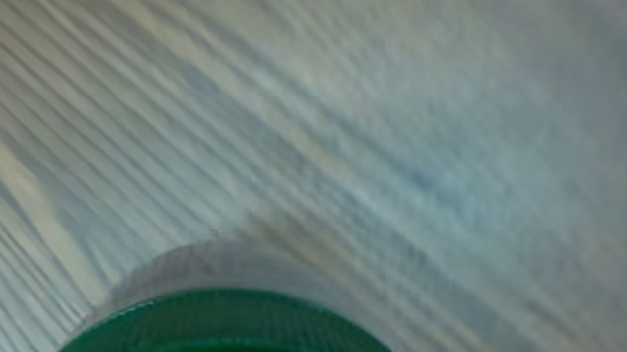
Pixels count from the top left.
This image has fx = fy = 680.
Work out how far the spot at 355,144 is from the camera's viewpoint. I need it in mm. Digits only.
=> 269
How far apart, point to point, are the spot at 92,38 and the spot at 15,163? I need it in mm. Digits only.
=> 60
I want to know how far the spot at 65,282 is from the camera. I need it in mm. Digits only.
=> 263
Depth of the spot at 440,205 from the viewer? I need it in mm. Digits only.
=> 269
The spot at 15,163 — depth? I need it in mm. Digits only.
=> 265
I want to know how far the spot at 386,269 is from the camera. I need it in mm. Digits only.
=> 267
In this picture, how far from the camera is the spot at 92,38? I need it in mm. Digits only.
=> 268
